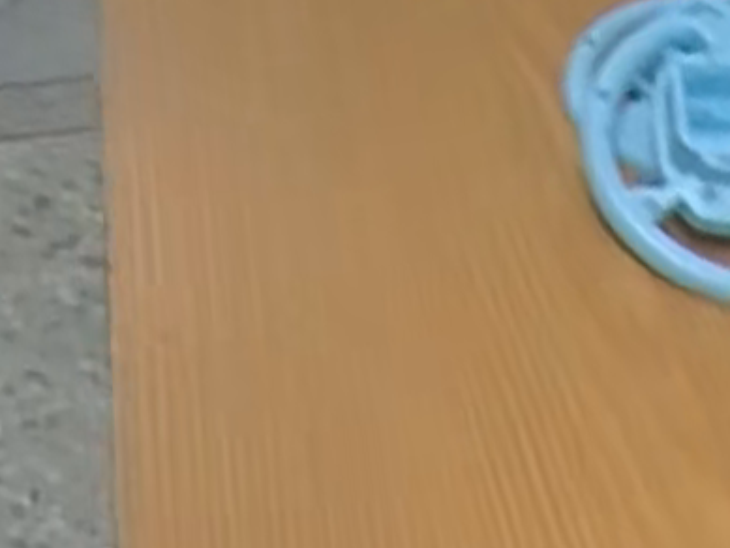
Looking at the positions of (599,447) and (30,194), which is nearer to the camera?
(599,447)

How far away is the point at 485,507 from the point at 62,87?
1.521 m

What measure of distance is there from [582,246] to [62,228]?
1.247m

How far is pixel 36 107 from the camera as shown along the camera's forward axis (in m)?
1.786

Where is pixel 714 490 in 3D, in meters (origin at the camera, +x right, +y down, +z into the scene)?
(0.087, 0.054, 0.342)

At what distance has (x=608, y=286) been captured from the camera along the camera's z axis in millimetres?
380

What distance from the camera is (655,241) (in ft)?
1.269

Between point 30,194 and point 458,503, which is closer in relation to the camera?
point 458,503

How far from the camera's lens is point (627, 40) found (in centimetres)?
42.8

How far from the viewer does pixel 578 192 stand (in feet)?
1.292

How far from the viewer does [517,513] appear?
0.336m

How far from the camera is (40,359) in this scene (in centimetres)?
145.4

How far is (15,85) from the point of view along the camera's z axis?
1.870m

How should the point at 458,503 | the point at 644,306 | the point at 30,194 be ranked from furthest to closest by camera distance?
1. the point at 30,194
2. the point at 644,306
3. the point at 458,503

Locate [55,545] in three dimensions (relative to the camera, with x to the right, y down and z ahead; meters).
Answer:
(-0.276, 0.242, 1.230)

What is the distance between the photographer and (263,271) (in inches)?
37.80

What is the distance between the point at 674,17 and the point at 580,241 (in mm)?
96

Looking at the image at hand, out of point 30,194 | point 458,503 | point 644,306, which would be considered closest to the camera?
point 458,503

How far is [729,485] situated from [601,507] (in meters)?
0.034

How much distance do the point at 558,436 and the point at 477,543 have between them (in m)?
0.034

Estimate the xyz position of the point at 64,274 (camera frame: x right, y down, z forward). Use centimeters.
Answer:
(-33.0, 0.1, 151.7)

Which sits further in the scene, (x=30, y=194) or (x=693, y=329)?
(x=30, y=194)

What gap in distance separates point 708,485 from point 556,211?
0.094m
